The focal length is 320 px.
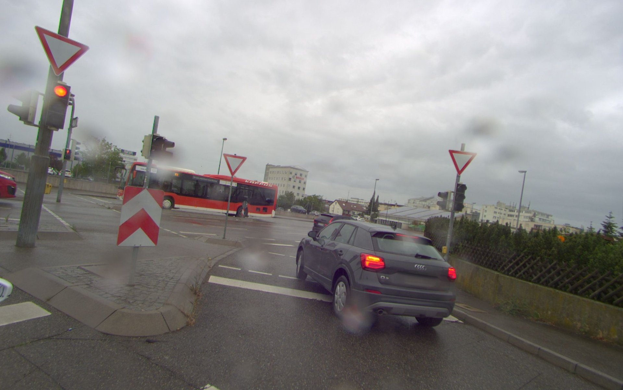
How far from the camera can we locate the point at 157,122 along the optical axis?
823cm

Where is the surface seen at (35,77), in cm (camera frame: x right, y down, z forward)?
(-516, -226, 596)

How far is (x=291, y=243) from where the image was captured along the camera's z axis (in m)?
15.6

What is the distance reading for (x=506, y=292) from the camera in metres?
7.65

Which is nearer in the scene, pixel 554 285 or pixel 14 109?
pixel 14 109

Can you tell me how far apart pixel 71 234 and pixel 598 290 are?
37.2 feet

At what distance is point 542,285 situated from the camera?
276 inches

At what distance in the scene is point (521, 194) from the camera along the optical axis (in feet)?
97.1

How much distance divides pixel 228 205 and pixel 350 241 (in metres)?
21.2

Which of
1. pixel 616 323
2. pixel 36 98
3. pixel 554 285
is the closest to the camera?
pixel 616 323

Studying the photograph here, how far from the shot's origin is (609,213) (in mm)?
32301

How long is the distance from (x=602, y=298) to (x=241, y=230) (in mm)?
14743

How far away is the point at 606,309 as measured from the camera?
5.74 m

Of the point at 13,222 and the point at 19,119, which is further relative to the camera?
the point at 13,222

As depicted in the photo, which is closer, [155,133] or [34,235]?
[34,235]

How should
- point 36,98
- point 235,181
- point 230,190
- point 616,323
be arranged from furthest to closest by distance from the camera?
1. point 230,190
2. point 235,181
3. point 36,98
4. point 616,323

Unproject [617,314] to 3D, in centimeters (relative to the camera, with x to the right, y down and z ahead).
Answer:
(533, 187, 560)

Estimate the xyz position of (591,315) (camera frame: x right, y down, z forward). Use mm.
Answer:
(5175, 1997, 5958)

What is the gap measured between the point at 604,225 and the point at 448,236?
110 ft

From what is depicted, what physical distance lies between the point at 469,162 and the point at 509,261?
3280mm

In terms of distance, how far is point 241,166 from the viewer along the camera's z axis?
37.3 ft

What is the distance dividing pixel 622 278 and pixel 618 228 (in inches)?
1392

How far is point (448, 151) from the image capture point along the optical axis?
9626 mm
